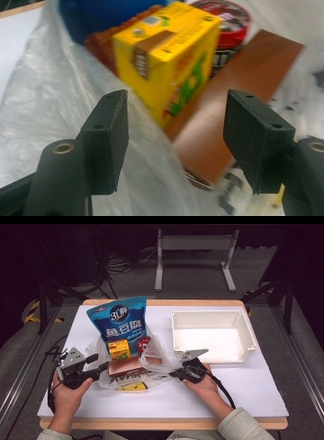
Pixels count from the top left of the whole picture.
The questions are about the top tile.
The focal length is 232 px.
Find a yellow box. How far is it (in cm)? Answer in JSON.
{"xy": [173, 53], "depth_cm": 12.8}
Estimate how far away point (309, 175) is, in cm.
6.2
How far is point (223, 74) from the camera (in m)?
0.196
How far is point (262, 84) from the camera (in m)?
0.190
